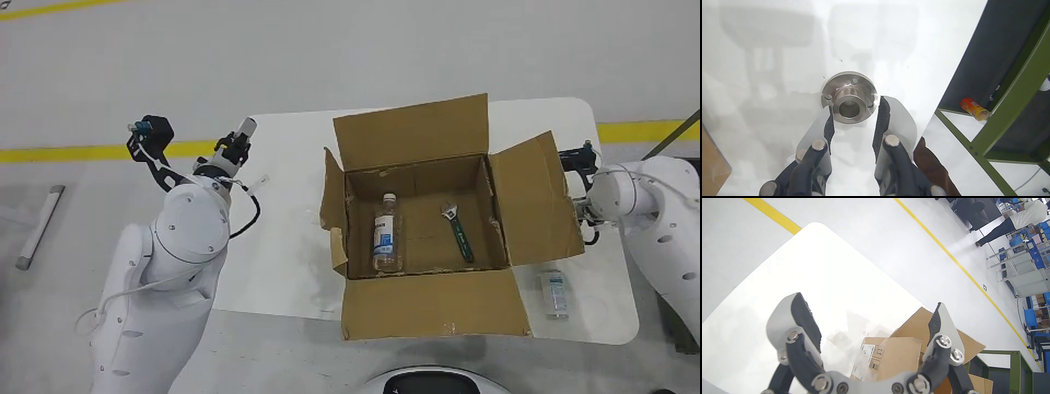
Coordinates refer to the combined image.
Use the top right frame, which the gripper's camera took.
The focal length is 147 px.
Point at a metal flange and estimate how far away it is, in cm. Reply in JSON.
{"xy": [849, 107], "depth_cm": 13.0}
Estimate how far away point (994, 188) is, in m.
1.436
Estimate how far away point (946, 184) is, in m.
0.598
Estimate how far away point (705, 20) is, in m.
0.106
